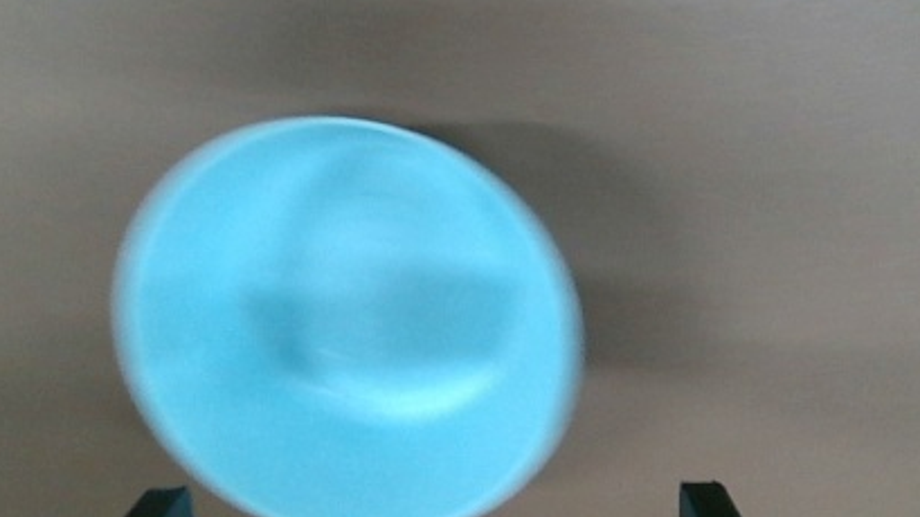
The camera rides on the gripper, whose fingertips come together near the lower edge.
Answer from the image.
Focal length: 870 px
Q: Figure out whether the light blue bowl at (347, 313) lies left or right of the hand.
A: Left.
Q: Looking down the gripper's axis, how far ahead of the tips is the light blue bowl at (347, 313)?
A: About 114 mm.
